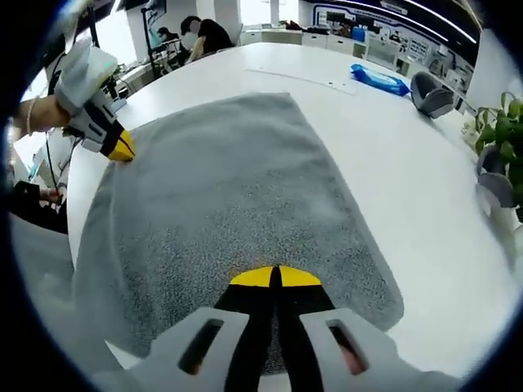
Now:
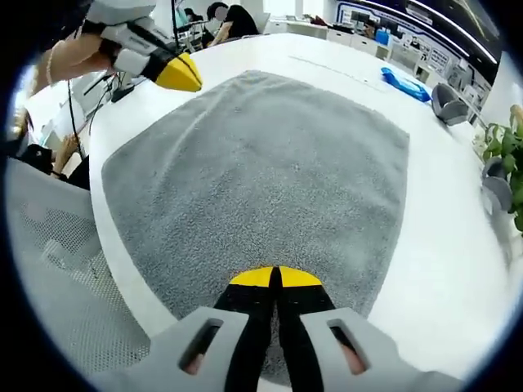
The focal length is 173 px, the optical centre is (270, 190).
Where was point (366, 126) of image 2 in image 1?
[320, 144]
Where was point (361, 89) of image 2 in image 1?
[323, 94]
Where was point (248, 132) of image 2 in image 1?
[180, 178]
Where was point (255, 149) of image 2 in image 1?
[182, 199]
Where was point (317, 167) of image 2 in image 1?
[244, 216]
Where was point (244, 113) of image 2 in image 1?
[181, 152]
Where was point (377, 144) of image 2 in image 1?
[333, 167]
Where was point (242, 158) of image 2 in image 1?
[170, 211]
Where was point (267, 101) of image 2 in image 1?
[206, 133]
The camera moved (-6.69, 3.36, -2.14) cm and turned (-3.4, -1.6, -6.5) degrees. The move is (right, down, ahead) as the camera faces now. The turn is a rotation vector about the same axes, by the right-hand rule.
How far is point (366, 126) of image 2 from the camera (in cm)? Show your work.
In image 1: (320, 144)
Lens distortion: too large to triangulate
Depth by eye ≈ 21.0 cm
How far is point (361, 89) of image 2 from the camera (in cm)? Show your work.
In image 1: (323, 94)
Lens distortion: too large to triangulate
Depth by eye ≈ 29.1 cm
